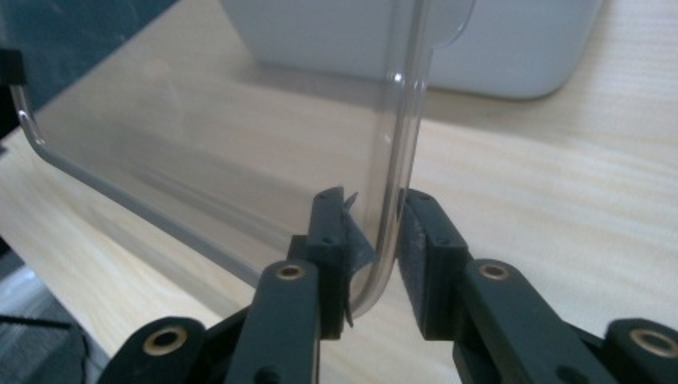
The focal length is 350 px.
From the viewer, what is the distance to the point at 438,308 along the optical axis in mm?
77

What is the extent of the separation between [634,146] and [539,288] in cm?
10.5

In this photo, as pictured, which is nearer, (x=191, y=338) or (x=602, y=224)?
(x=191, y=338)

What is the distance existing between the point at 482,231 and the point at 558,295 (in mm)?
47

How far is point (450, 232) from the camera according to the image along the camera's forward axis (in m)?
0.08

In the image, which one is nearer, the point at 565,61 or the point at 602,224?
the point at 602,224

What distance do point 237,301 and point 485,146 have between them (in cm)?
18.5

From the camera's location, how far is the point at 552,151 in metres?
0.21

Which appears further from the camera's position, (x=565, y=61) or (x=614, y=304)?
(x=565, y=61)

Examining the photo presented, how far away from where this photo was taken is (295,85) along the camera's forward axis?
0.20 metres

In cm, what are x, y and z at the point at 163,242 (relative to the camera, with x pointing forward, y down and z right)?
(25.9, 3.8, -13.1)

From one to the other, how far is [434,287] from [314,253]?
2.7cm

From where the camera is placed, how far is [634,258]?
0.16 m

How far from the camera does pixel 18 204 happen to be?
0.35 meters

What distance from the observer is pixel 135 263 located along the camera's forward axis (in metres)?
0.26

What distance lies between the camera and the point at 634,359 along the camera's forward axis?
0.174 ft

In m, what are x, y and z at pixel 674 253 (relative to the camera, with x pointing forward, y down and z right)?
(0.161, 0.029, 0.156)

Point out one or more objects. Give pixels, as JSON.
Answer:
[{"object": "lid", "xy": [199, 135]}]
